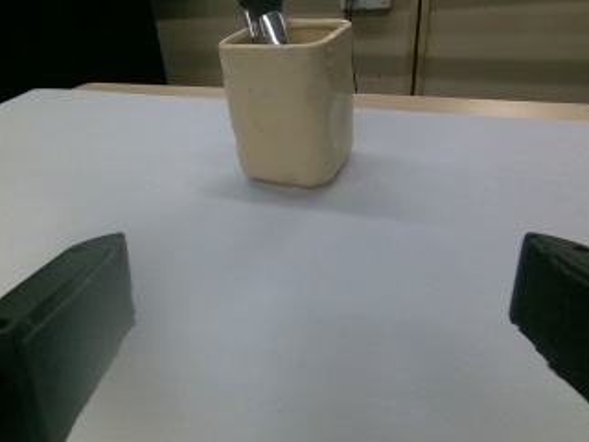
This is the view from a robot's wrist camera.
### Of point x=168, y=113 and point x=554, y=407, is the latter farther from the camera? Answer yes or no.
no

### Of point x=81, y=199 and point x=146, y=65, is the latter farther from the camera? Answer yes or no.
yes

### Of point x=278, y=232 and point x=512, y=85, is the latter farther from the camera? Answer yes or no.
yes

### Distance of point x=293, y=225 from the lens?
281 mm

